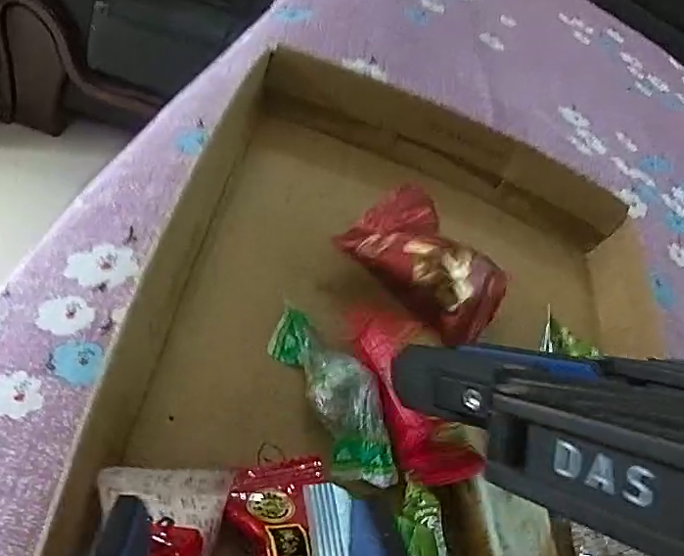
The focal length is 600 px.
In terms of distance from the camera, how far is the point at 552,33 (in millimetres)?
515

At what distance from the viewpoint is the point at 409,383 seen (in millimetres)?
167

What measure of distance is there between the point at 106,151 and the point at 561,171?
117.6cm

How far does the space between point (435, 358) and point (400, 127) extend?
0.488ft

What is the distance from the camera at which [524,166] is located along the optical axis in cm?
28.4

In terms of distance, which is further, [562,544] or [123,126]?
[123,126]

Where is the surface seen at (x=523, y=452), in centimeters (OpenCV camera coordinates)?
(3.1, 2.8, 9.4)

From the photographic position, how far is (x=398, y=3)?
0.422 metres

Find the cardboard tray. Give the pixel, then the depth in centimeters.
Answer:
(154,325), 17.7 centimeters

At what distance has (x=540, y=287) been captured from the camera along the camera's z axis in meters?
0.277

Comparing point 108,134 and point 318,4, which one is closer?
point 318,4

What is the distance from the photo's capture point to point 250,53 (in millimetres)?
322

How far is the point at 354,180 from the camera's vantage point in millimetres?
271

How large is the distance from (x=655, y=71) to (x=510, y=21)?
7.72 inches

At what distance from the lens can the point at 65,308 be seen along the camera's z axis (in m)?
0.190

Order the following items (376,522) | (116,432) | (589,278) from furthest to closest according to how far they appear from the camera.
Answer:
(589,278)
(116,432)
(376,522)

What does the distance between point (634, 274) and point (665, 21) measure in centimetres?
133.7

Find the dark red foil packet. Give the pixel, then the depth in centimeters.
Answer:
(424, 264), 21.3 centimeters

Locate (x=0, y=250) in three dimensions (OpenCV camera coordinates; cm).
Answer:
(-64.7, -7.1, 102.7)
